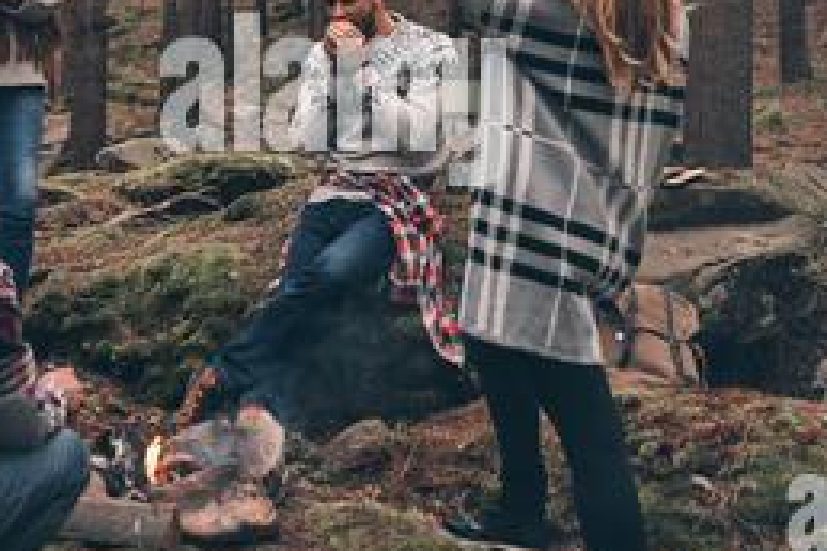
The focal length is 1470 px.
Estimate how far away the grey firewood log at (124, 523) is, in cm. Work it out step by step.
Edges: (68, 516), (175, 531)
Physical span ≈ 35.2 cm
Span in pixels = √((175 - 68)² + (531 - 516)²) = 108 px
Distance = focal length · physical span / span in pixels = 1470 · 35.2 / 108 = 479.1 cm
